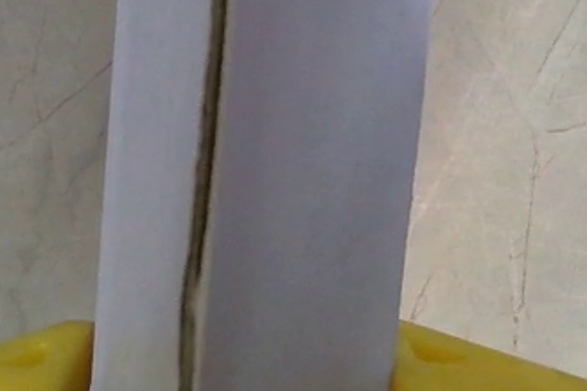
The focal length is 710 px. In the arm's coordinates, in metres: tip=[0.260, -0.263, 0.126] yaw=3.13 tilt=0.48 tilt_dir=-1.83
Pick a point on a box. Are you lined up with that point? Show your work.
Box: pixel (275, 90)
Going straight down, the gripper lands at: (227, 358)
Offset right in the picture ≈ 0.002 m
Offset up in the picture ≈ 0.035 m
Picture right, in the arm's axes = (cos(yaw), sin(yaw)) = (cos(3.13), sin(3.13)) = (-1.000, 0.012)
Picture up, in the arm's axes = (-sin(yaw), cos(yaw)) = (-0.012, -1.000)
Move = offset right × picture right + offset up × picture up = 0.002 × (-1.000, 0.012) + 0.035 × (-0.012, -1.000) = (-0.002, -0.035) m
New position = tip + move = (0.260, -0.263) + (-0.002, -0.035) = (0.258, -0.298) m
Length of the move = √((-0.002)² + (-0.035)²) = 0.035 m
Lined up (within 0.02 m)? 0.035 ≥ 0.02, so no
